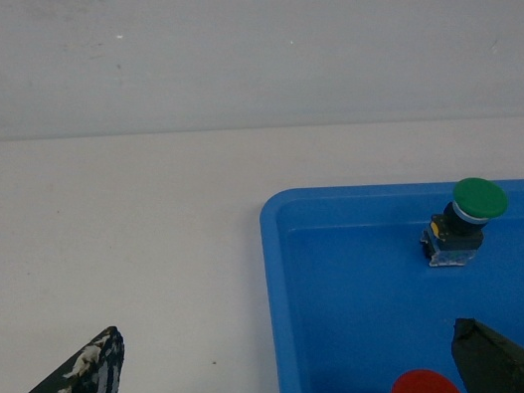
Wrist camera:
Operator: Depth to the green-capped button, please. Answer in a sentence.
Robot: It's roughly 288 millimeters from the lens.
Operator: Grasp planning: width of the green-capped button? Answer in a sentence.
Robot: That'd be about 38 millimeters.
